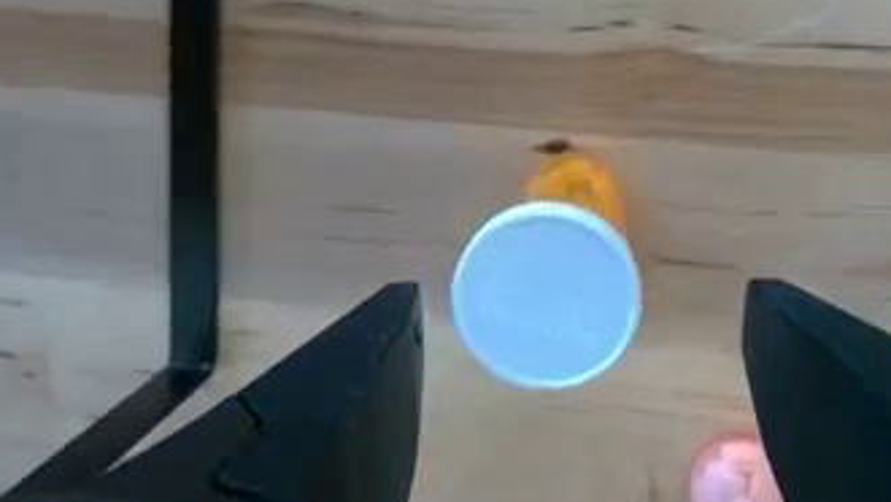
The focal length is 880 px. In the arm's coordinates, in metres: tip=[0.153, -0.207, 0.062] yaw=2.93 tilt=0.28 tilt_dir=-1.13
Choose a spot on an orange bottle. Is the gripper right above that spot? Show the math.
Orange bottle: at (549, 290)
Going straight down, the gripper lands at: (603, 289)
Error right in the picture: about -0.008 m
Error up in the picture: about -0.001 m
Picture right, in the arm's axes = (cos(yaw), sin(yaw)) = (cos(2.93), sin(2.93)) = (-0.978, 0.210)
Picture up, in the arm's axes = (-sin(yaw), cos(yaw)) = (-0.210, -0.978)
Move = error right * picture right + error up * picture up = -0.008 * (-0.978, 0.210) + (-0.001) * (-0.210, -0.978) = (0.008, -0.001) m
Goal = tip + move = (0.153, -0.207) + (0.008, -0.001) = (0.161, -0.208) m
Distance to move = sqrt(0.008^2 + (-0.001)^2) = 0.008 m
Lined up (within 0.02 m)? 0.008 < 0.02, so yes
